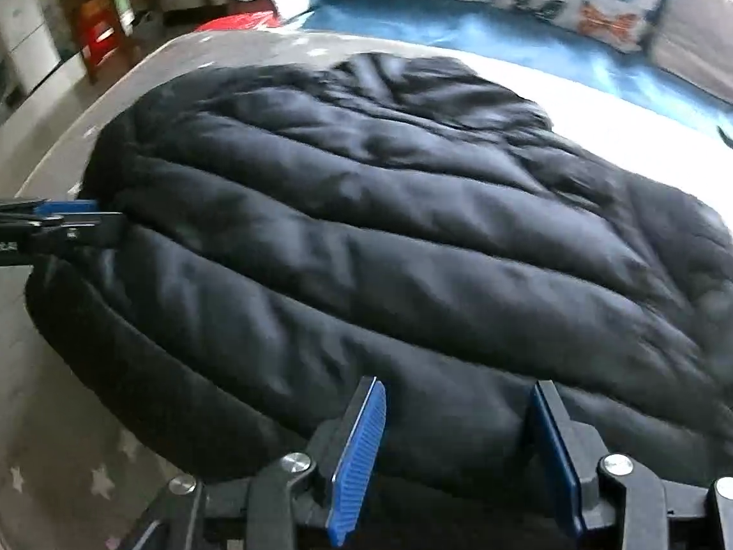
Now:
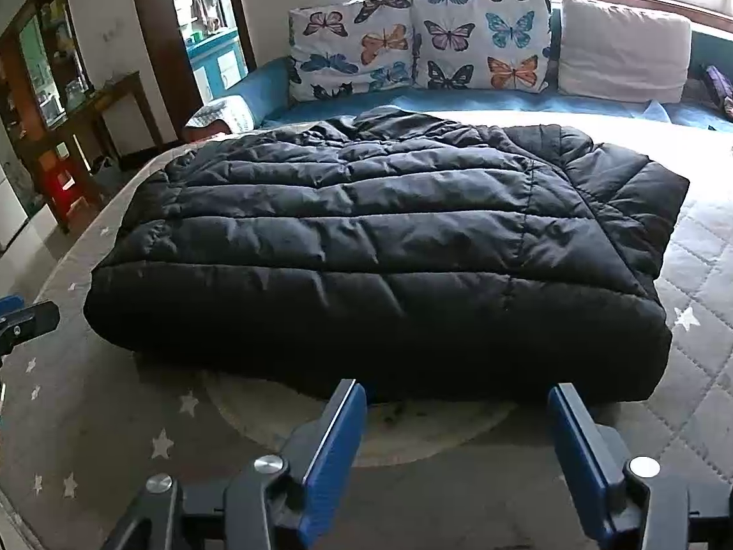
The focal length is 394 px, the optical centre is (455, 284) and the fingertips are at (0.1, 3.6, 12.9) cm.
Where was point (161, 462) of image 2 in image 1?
[101, 499]
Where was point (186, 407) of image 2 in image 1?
[125, 447]
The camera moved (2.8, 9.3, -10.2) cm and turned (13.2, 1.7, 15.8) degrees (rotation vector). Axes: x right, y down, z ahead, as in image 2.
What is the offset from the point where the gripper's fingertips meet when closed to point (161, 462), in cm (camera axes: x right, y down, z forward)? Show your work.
Same point in image 1: (101, 499)
Lens distortion: too large to triangulate
Depth by eye ≈ 19.8 cm
Right of the camera ≈ -20.8 cm
Down from the camera ≈ 12.6 cm
From the fingertips = (right, down, depth) − fingertips = (-20.8, 12.6, 19.8) − (0.1, 3.6, 12.9) = (-20.9, 9.0, 6.9) cm
Is that point where the fingertips would close? no
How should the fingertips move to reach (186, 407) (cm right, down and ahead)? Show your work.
Same point in image 1: (125, 447)
Lens distortion: too large to triangulate
Depth by eye ≈ 22.9 cm
Right of the camera ≈ -19.9 cm
Down from the camera ≈ 9.0 cm
From the fingertips = (right, down, depth) − fingertips = (-19.9, 9.0, 22.9) − (0.1, 3.6, 12.9) = (-20.0, 5.4, 10.0) cm
Is that point where the fingertips would close? no
